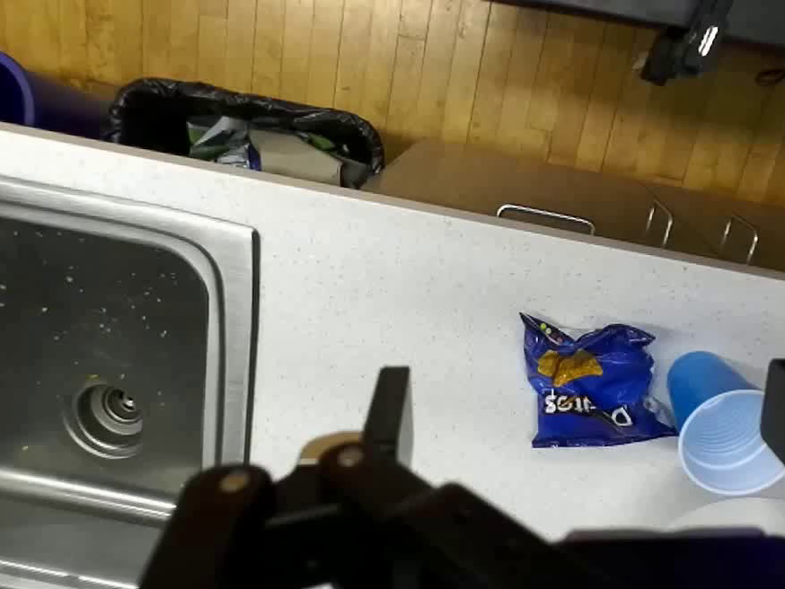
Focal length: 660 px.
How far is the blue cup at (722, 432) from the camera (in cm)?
57.2
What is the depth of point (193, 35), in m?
1.353
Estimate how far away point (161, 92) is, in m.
0.954
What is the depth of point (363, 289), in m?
0.606
